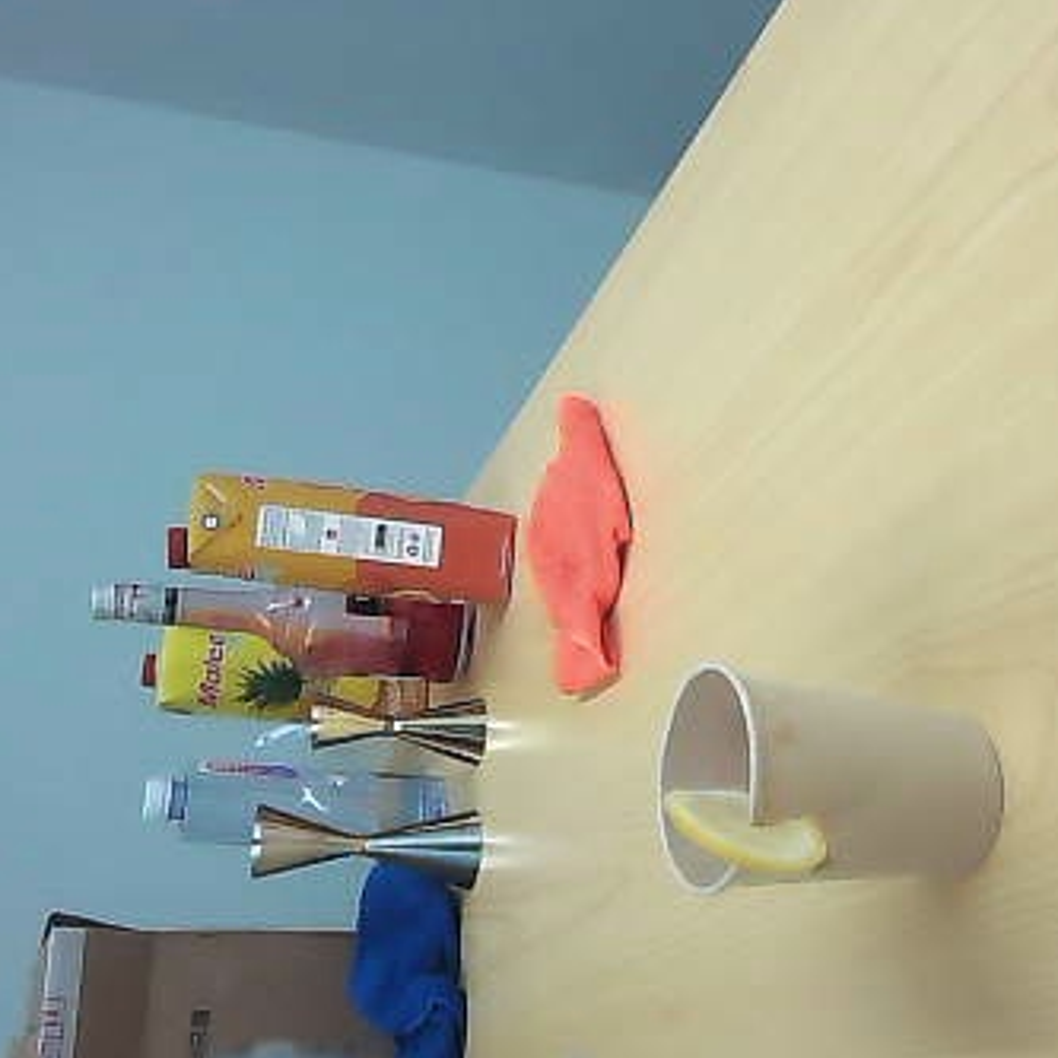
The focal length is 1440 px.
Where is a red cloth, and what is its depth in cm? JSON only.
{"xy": [579, 529], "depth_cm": 86.8}
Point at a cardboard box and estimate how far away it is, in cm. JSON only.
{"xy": [135, 1005], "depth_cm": 116.8}
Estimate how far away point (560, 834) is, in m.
0.901
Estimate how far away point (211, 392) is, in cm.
243.8
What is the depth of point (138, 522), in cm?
233.8
